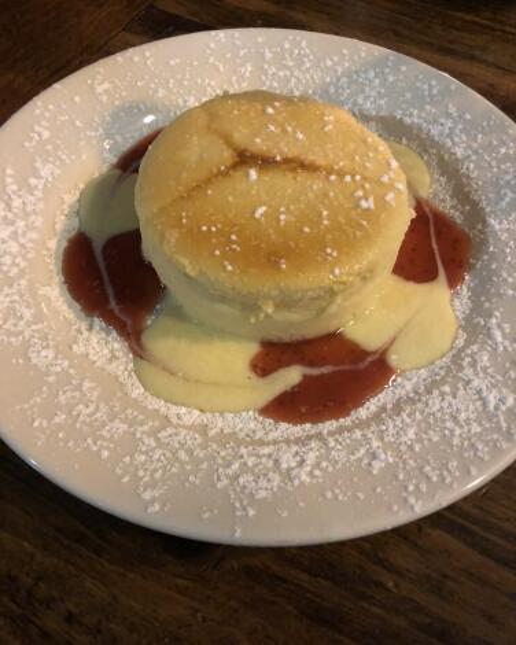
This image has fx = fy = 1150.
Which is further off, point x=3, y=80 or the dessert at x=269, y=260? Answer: Point x=3, y=80
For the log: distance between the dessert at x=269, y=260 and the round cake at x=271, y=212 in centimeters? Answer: 1.9 cm
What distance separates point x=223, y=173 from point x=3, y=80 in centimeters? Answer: 13.5 cm
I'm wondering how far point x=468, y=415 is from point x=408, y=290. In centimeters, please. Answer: 6.8 cm
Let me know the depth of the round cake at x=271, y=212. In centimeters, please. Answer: 40.6 cm
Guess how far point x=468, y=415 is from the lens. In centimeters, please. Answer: 38.6 cm
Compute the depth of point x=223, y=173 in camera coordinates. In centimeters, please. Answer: 41.8 cm
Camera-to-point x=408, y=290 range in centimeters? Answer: 43.7 cm
